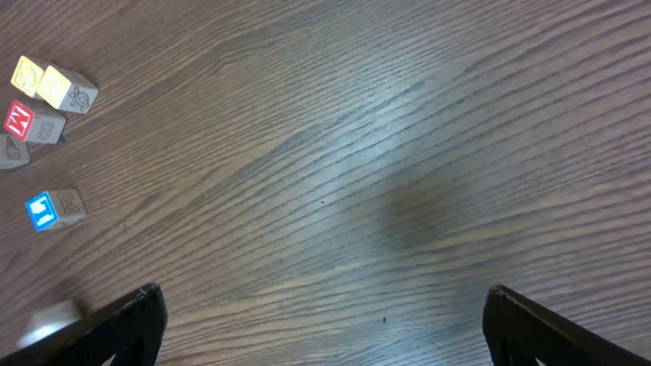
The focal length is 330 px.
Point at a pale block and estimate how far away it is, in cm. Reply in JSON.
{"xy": [31, 67], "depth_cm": 30.3}
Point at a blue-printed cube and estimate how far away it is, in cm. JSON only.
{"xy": [55, 208], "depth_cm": 30.7}
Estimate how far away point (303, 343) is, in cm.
29.3
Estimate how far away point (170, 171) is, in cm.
31.3
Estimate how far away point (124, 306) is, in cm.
7.7
